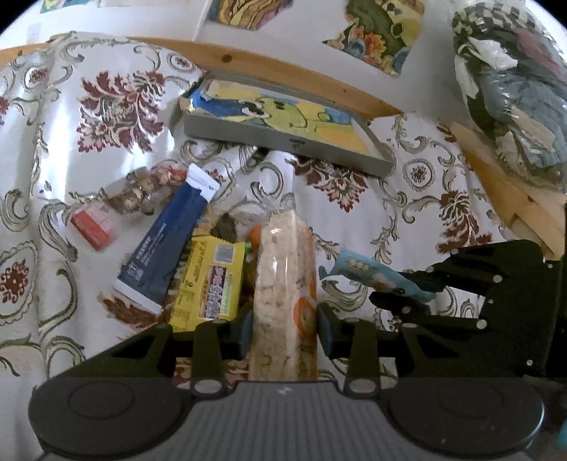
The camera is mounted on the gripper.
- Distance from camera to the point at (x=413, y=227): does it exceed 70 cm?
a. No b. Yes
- a
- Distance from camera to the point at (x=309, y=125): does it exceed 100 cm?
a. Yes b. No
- b
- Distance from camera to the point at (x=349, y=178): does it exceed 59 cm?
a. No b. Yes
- a
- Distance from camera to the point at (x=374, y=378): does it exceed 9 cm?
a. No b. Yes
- a
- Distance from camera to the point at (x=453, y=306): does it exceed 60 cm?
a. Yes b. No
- b
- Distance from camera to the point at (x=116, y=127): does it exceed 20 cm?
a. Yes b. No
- a
